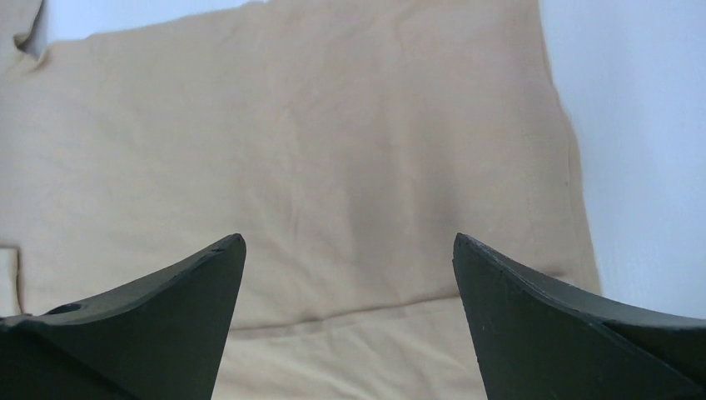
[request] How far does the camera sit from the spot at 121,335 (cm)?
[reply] 7.0 centimetres
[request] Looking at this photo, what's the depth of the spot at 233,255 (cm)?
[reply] 13.5 centimetres
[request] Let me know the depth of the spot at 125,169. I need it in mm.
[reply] 275 millimetres
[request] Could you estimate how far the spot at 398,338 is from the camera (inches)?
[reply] 9.3 inches
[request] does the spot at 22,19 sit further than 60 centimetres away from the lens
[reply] No
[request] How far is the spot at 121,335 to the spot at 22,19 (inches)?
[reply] 14.6 inches
